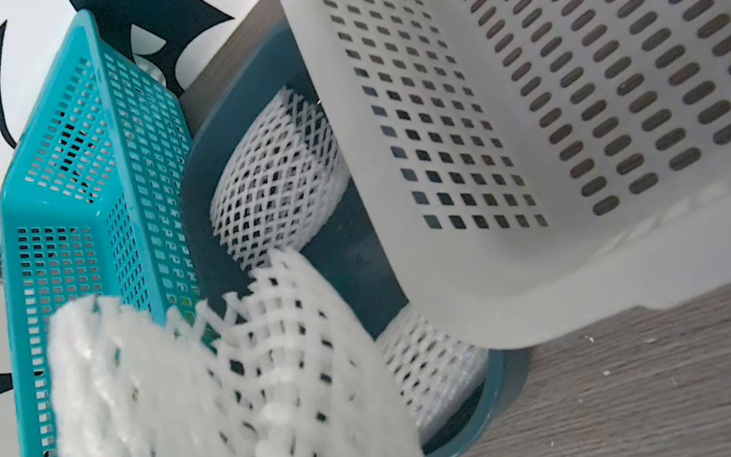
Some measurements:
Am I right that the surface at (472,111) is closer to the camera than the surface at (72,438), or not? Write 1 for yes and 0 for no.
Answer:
0
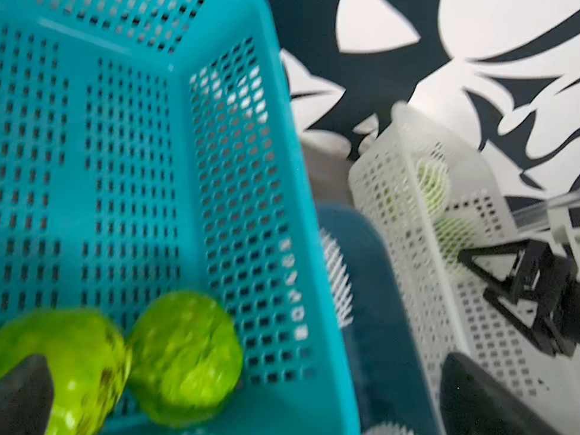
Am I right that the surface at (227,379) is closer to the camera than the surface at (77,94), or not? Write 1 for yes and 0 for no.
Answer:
1
